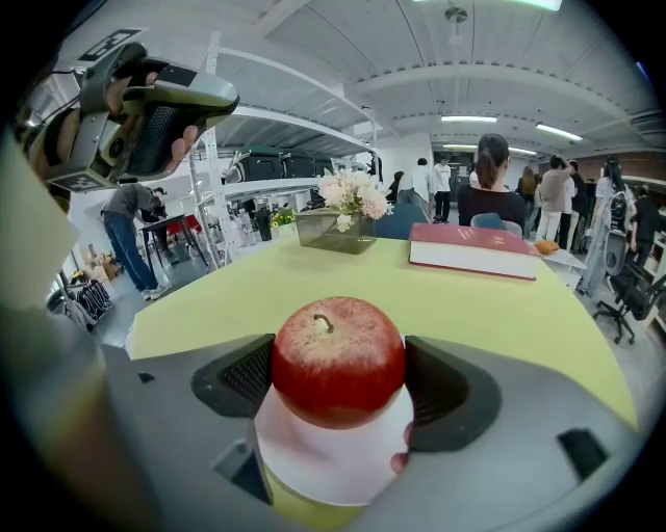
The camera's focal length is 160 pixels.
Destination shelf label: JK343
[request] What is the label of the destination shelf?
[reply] The destination shelf label is JK343.
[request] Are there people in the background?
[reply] Yes, several people.
[request] Next, the distance between pixel column 330, row 198 and the red book at column 474, row 249.
[reply] 0.284 meters.
[request] The red book at column 474, row 249 — depth?
[reply] 0.227 meters.
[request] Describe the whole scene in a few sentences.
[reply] A gripper holds a piece of fruit above a white plate on a yellow-green table, with a thick book and a container of pale flowers further back. Behind the table is a large white room with metal shelving, ceiling lights and several people standing or sitting. Another hand-held gripper device is visible at the upper left.
[request] what depth is pixel column 332, row 165 at
[reply] 1.415 meters.
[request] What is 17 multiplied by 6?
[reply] 17 multiplied by 6 is 102.
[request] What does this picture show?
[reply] It shows a wide-angle view of a gripper holding an apple over a plate on a table in a busy indoor workspace.
